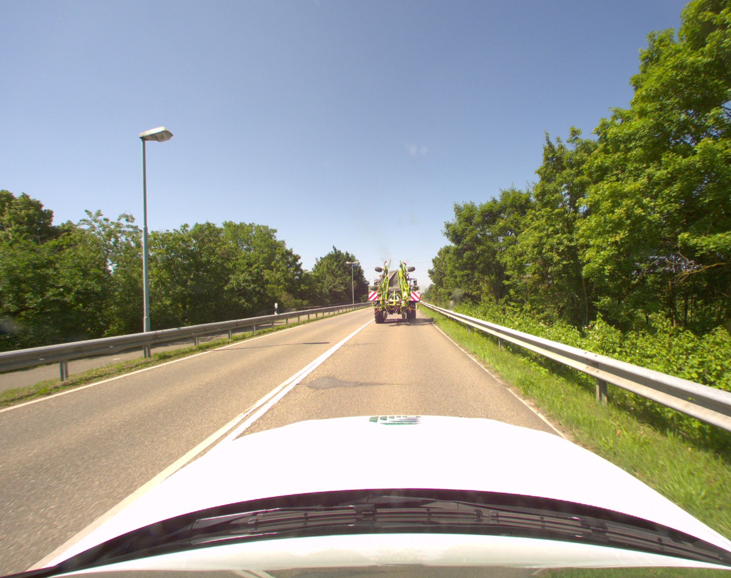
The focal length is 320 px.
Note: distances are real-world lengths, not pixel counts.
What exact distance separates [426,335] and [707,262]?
7888 millimetres

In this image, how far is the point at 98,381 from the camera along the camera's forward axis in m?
6.34

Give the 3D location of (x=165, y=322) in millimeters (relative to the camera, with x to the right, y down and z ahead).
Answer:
(-9738, 1648, 16561)

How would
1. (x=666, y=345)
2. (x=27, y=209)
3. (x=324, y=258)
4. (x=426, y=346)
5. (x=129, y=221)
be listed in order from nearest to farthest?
(x=666, y=345)
(x=426, y=346)
(x=129, y=221)
(x=27, y=209)
(x=324, y=258)

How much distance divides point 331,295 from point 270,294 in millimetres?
15451

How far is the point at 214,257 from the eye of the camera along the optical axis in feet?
63.6

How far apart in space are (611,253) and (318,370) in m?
7.90

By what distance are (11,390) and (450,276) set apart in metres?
37.2

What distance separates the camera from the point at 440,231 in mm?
21121

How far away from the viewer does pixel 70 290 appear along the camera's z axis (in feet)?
41.1

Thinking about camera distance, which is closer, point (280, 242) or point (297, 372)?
point (297, 372)

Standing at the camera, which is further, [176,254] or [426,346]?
[176,254]

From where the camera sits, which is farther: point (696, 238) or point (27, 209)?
point (27, 209)

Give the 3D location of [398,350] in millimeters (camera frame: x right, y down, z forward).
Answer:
(938, 1686, 8718)

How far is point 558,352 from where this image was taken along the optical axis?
4.78 metres

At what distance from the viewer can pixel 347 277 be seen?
63663mm

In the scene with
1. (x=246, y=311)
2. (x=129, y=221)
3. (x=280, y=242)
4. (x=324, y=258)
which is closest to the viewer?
(x=129, y=221)

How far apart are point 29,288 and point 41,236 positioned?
88.4 feet

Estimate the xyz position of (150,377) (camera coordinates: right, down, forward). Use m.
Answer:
(-4.14, 1.71, 6.53)

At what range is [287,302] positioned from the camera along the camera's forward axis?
45192mm

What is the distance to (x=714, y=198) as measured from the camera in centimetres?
573

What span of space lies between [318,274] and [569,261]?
160 ft

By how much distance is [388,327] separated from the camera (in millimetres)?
15489
